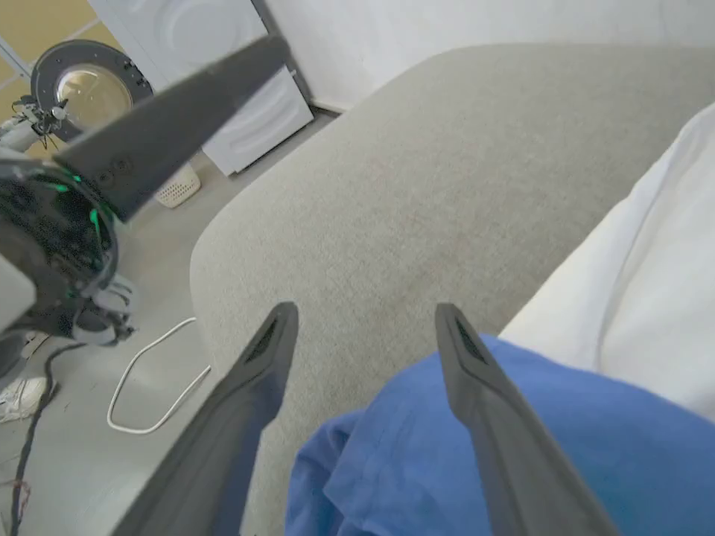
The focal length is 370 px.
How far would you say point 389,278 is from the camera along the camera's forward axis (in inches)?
8.84

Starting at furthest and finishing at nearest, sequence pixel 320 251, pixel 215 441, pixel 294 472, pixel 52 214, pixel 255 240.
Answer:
1. pixel 255 240
2. pixel 320 251
3. pixel 294 472
4. pixel 52 214
5. pixel 215 441

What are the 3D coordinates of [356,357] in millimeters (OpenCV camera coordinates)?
(-1, 50, 204)

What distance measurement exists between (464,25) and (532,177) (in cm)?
54.5

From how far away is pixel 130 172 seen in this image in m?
0.124

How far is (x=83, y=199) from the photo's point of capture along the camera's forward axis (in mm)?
119

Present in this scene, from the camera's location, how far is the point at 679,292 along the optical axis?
14.6 cm

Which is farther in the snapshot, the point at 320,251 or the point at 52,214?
the point at 320,251

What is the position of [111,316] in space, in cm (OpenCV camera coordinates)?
(-9.8, 1.9, 14.7)

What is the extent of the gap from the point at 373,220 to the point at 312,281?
0.062 metres

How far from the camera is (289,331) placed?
0.098 m

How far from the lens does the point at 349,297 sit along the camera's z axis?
233mm

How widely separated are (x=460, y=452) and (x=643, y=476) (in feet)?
0.203

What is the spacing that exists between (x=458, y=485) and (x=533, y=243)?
0.123m

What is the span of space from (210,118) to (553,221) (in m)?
0.175

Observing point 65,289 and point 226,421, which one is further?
point 65,289

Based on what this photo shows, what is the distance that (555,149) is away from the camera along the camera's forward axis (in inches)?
9.37

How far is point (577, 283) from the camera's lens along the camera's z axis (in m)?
0.168

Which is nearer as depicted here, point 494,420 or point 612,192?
point 494,420

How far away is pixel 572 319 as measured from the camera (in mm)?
158

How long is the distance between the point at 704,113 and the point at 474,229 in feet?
0.529

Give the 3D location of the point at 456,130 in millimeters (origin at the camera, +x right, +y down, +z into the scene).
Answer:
(83, -115, 306)

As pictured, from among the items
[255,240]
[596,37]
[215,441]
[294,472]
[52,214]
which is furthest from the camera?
[596,37]
